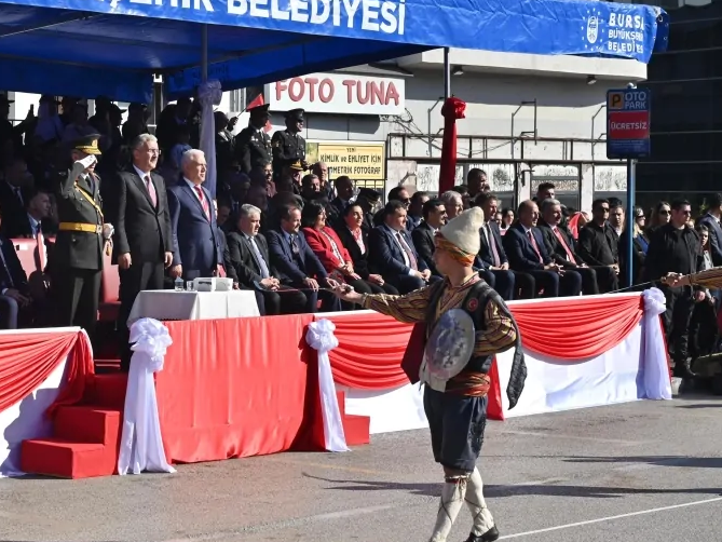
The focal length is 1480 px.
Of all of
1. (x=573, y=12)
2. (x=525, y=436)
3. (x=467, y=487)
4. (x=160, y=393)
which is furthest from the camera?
(x=573, y=12)

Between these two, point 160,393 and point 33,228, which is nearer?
point 160,393

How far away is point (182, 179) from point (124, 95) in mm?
6212

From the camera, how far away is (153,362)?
407 inches

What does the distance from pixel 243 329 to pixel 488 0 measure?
516 cm

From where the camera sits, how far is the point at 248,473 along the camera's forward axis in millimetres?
10532

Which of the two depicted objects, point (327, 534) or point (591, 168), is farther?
point (591, 168)

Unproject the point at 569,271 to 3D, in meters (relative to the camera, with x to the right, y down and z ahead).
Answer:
(2.37, 0.01, 16.88)

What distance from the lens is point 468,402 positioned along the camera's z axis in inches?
313

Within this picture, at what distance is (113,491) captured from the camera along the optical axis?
32.0 feet

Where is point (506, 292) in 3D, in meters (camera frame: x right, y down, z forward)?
(1.58, 0.23, 16.05)

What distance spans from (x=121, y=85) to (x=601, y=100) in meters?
19.2

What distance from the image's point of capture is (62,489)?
32.1 ft

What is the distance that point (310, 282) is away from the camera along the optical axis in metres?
13.9

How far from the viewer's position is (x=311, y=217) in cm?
1480

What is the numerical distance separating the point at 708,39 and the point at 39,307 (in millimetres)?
49411

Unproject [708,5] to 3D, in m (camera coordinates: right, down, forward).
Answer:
(13.71, -10.45, 58.47)

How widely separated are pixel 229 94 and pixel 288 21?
568 inches

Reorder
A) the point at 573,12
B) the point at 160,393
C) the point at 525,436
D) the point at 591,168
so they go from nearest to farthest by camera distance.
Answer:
the point at 160,393 → the point at 525,436 → the point at 573,12 → the point at 591,168

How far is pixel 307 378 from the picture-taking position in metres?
11.7

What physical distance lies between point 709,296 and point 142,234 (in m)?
7.66

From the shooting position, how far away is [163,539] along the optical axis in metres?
8.34

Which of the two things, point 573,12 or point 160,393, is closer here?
point 160,393
